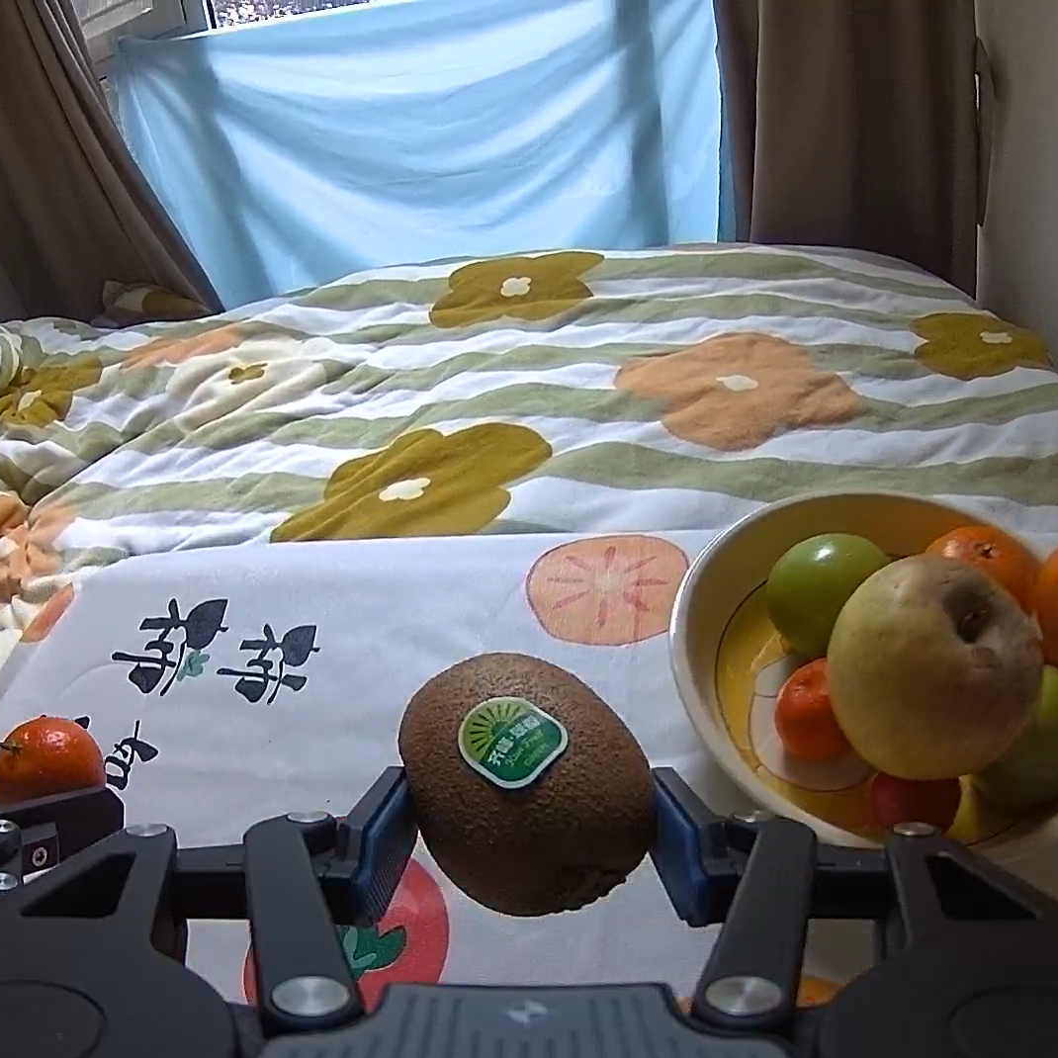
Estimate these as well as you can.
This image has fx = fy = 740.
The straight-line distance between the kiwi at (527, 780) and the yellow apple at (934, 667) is 5.3 inches.
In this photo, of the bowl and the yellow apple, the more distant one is the bowl.
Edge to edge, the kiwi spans 1.6 inches.
